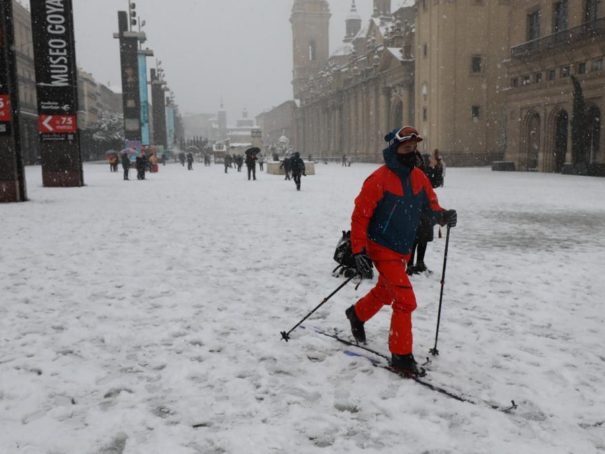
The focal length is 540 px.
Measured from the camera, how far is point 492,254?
342 inches

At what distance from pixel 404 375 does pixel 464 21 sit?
173 ft

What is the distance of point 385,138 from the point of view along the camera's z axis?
4.14 metres

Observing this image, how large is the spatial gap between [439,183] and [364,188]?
7.72 m

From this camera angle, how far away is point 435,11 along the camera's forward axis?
50.6 m

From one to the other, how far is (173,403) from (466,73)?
52.9 m

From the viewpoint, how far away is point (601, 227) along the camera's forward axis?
11.4 meters

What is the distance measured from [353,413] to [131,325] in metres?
2.72

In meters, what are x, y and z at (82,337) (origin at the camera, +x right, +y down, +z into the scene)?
(-2.01, 1.01, 5.05)

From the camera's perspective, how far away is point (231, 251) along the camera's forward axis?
905 centimetres

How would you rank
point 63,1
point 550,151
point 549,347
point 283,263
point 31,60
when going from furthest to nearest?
1. point 31,60
2. point 550,151
3. point 63,1
4. point 283,263
5. point 549,347

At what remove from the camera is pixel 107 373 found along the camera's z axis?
13.9ft

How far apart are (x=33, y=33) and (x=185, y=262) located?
1741 cm

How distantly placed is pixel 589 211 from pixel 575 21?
87.6 ft

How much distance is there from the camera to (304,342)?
4851 mm

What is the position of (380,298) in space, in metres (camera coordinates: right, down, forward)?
(0.64, 0.59, 4.36)

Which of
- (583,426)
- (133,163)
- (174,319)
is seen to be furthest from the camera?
(133,163)

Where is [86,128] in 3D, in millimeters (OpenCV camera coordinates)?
(-29544, -13460, 75577)

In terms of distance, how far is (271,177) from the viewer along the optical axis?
3446 centimetres

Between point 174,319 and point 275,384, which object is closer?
point 275,384

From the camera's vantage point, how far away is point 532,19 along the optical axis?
133ft

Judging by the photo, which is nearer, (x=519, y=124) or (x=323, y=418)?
(x=323, y=418)
